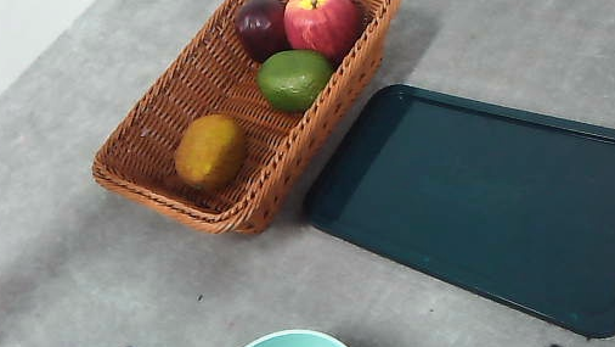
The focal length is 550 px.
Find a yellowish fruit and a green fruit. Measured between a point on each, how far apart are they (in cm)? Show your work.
Yellowish fruit: at (210, 150), depth ~ 47.7 cm
Green fruit: at (295, 77), depth ~ 48.4 cm
Gap in the image plane ~ 9.8 cm
Depth gap = 48.4 - 47.7 = 0.7 cm
Total distance = sqrt(gap in the image plane**2 + depth gap**2) = sqrt(9.8**2 + 0.7**2) = 9.8 cm
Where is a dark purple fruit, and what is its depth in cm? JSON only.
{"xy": [260, 24], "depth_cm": 52.6}
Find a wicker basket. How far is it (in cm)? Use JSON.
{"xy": [151, 112], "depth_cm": 52.9}
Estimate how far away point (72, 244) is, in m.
0.545
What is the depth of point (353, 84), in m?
0.506
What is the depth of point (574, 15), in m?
0.503
